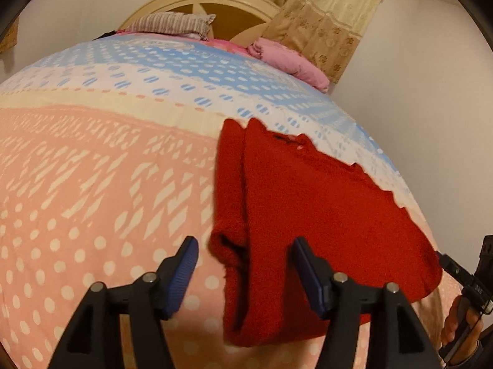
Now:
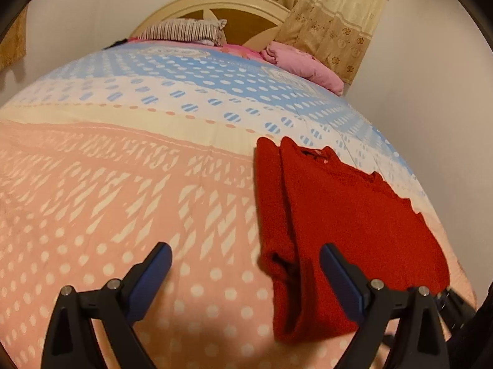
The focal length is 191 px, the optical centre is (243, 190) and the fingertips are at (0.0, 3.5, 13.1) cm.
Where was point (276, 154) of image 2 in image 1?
[240, 135]
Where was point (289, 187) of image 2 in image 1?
[249, 167]
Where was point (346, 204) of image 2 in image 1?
[319, 191]
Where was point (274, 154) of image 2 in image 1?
[238, 135]
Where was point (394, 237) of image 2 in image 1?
[373, 229]
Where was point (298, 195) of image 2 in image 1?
[259, 176]
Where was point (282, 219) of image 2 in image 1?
[237, 198]
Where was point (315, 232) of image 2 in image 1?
[277, 214]
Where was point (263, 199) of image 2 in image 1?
[222, 178]
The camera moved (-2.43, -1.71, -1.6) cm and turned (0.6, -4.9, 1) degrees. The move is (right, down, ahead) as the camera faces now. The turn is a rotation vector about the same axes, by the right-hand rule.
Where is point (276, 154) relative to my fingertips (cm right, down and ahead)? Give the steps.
Match in image 1: (240, 135)
Lens distortion: small
Without the rotation = (240, 135) rotated by (-0.6, 4.9, -1) degrees = (255, 137)
Shift in x = 255 - 276 = -21 px
Pixels from centre = 255 - 243 = 12 px
Depth = (focal length · move right - pixels from centre · move ahead) / shift = (191 · (-2.43) - 12 · (-1.6)) / (-21) = (-464.13 - (-19.2)) / (-21) = -444.93 / (-21) = 21.2 cm
Right of the camera = (x - centre x) · depth / focal length = (276 - 243) · 21.2 / 191 = 3.7 cm
Down from the camera = (y - centre y) · depth / focal length = (154 - 190) · 21.2 / 191 = -4.0 cm
From the fingertips = (right, down, depth) - fingertips = (3.7, -4.0, 21.2) - (0.0, 3.5, 13.1) = (3.7, -7.5, 8.1) cm
Between the fingers? no
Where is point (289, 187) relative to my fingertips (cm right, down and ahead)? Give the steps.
Match in image 1: (249, 167)
Lens distortion: small
Without the rotation = (249, 167) rotated by (-0.6, 4.9, -1) degrees = (265, 169)
Shift in x = 265 - 289 = -24 px
Pixels from centre = 265 - 243 = 22 px
Depth = (focal length · move right - pixels from centre · move ahead) / shift = (191 · (-2.43) - 22 · (-1.6)) / (-24) = (-464.13 - (-35.2)) / (-24) = -428.93 / (-24) = 17.9 cm
Right of the camera = (x - centre x) · depth / focal length = (289 - 243) · 17.9 / 191 = 4.3 cm
Down from the camera = (y - centre y) · depth / focal length = (187 - 190) · 17.9 / 191 = -0.3 cm
From the fingertips = (right, down, depth) - fingertips = (4.3, -0.3, 17.9) - (0.0, 3.5, 13.1) = (4.3, -3.8, 4.8) cm
Between the fingers? no
